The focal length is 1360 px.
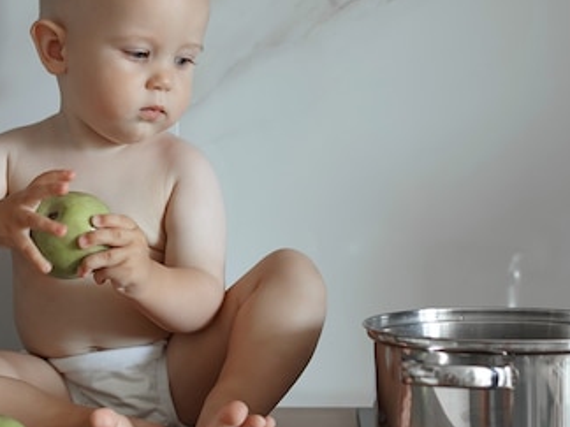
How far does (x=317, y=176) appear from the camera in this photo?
153cm

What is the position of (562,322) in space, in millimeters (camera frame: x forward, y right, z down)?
(1313, 263, 104)

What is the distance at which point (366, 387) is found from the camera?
155 centimetres

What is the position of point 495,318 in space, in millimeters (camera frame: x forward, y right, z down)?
(1328, 203, 102)

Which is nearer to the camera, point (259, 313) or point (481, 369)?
point (481, 369)

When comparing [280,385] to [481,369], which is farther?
[280,385]

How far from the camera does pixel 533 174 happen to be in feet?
5.00

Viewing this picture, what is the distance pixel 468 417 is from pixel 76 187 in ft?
1.65

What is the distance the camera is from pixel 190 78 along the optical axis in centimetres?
138

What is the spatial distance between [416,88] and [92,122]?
38 centimetres

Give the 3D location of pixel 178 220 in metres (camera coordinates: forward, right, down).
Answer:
(1.38, -0.11, 0.01)

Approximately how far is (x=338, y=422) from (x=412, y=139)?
325mm

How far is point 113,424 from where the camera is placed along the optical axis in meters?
1.17

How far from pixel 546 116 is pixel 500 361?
20.3 inches

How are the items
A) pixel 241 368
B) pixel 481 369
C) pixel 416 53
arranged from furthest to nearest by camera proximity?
pixel 416 53 → pixel 241 368 → pixel 481 369

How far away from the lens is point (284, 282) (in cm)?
128

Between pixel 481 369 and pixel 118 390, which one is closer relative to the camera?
pixel 481 369

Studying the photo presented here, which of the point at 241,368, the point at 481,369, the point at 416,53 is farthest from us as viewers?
the point at 416,53

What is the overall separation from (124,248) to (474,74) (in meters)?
0.51

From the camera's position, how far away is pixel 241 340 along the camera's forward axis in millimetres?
1276

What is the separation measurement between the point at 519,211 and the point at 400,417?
0.47 metres

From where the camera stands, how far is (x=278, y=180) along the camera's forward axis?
1531 mm

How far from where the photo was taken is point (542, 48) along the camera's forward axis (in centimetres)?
151
